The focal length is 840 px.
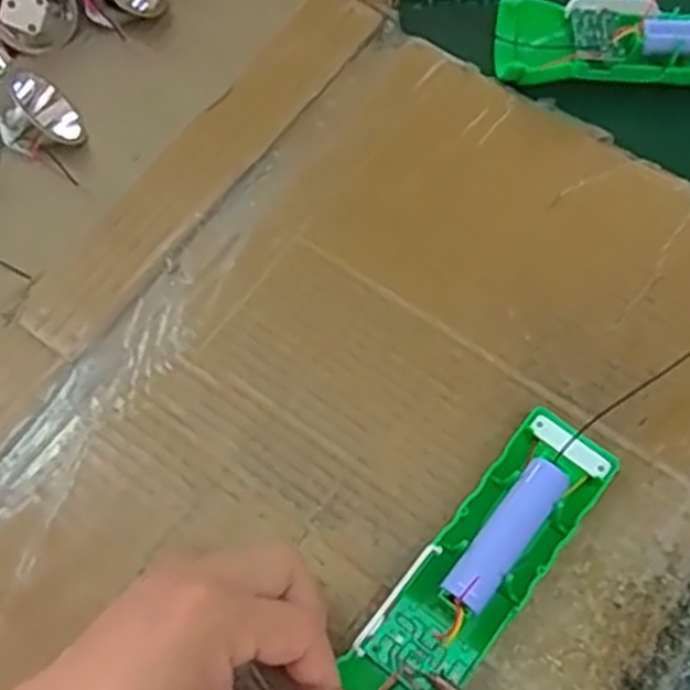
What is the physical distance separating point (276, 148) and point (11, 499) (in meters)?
0.204

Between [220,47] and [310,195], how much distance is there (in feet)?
0.324

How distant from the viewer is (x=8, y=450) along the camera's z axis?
1.190ft

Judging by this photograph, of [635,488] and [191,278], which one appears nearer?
[635,488]

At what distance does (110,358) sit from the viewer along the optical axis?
15.01 inches

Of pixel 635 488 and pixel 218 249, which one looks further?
pixel 218 249

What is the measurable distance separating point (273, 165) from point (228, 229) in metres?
0.041

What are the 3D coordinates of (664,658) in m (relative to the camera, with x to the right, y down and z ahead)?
(0.126, 0.123, 0.325)

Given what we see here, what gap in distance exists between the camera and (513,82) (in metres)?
0.430

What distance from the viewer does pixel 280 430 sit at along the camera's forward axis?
369mm

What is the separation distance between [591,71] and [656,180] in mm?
66

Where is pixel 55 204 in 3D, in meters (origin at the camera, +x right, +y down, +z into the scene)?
(-0.140, -0.068, 0.411)

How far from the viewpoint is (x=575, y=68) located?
0.417 meters

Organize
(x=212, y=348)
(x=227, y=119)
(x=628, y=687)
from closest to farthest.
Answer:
1. (x=628, y=687)
2. (x=212, y=348)
3. (x=227, y=119)

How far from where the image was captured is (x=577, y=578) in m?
0.337

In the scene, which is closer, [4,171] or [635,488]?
[635,488]

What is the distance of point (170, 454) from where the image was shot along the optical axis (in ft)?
1.199

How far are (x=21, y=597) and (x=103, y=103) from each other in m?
0.240

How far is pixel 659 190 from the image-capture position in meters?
0.399

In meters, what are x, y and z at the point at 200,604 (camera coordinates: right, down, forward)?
(-0.045, 0.081, 0.262)

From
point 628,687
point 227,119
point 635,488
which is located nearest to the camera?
point 628,687

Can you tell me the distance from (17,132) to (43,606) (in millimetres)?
219

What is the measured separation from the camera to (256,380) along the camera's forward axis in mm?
379
